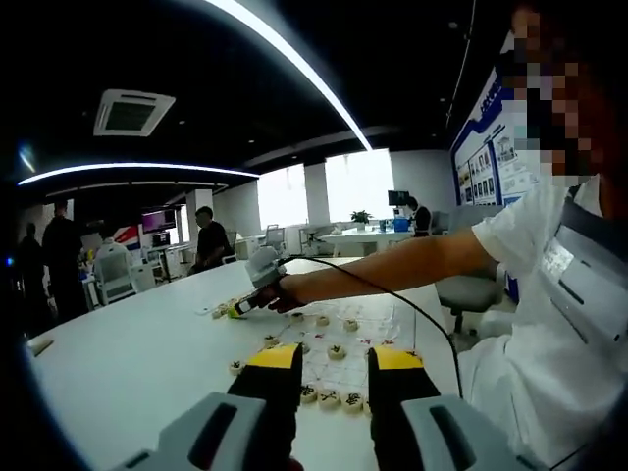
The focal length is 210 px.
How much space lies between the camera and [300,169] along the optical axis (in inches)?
209.60

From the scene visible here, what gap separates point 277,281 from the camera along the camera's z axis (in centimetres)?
42.0

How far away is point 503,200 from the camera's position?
71.08 inches

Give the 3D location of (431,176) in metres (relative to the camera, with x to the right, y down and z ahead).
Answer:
(2.354, -1.832, 4.188)

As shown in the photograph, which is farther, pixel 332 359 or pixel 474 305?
pixel 474 305

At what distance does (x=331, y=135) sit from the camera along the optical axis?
157.54 inches

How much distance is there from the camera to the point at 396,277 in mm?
363

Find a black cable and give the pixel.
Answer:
(421, 311)

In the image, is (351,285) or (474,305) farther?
(474,305)

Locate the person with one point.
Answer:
[559,294]

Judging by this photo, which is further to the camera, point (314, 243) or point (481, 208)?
point (314, 243)

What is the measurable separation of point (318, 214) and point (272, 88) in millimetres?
3421

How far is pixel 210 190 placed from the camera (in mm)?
5799

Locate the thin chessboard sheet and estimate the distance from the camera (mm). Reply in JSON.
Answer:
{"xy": [378, 329], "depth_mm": 366}

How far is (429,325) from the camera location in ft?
1.137

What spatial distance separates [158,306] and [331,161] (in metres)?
5.173

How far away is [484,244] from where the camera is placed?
0.942ft

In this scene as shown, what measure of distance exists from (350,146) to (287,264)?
448.0 centimetres

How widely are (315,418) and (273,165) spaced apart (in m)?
6.084

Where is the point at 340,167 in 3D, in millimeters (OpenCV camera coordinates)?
(257, -2198, 4905)
